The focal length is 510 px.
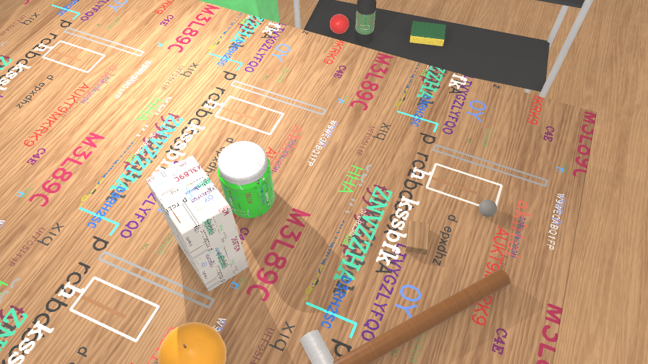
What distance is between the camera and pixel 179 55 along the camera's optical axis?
3.228 ft

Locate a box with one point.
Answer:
(199, 221)

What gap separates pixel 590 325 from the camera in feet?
4.714

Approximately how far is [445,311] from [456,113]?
0.381 metres

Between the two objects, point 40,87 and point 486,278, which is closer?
point 486,278

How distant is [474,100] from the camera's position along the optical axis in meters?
0.912

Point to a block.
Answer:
(417,237)

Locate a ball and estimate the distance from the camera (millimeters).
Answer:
[487,208], 754 millimeters

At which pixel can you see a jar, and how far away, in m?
(246, 179), 0.690 m

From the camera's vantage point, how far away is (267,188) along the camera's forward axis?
736 mm

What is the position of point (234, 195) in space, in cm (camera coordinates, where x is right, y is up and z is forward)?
(-12.7, -1.9, 71.9)

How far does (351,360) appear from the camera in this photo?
2.055 feet

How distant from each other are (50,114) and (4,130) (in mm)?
77

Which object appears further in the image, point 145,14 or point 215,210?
point 145,14

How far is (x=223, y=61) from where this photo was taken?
975 millimetres

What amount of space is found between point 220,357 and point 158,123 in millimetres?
452

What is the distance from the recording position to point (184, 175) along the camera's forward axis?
618 millimetres

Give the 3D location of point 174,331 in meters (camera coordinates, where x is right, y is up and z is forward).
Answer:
(-0.179, -0.180, 0.608)

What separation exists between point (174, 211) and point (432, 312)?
350 millimetres

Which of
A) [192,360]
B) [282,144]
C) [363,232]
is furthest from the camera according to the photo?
[282,144]

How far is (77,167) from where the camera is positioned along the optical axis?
0.830 meters
